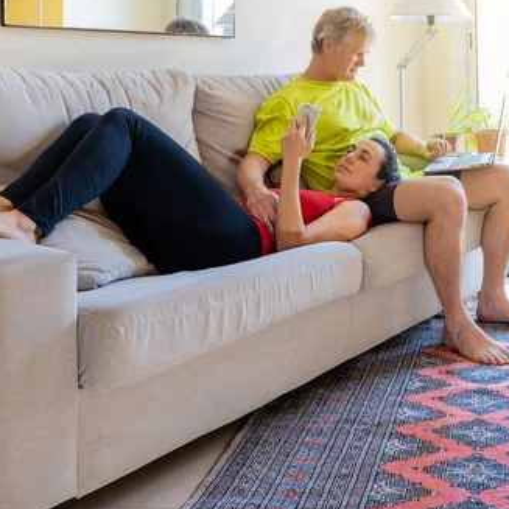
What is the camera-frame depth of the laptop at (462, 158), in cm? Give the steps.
Opposite edges: (424, 174), (506, 98)
Actual span across the line of sight ≈ 38.2 cm
Span in the image = √((506 - 424)² + (174 - 98)²) = 112 px
Focal length ≈ 790 px
Depth = focal length · actual span / span in the image = 790 · 38.2 / 112 = 269.4 cm
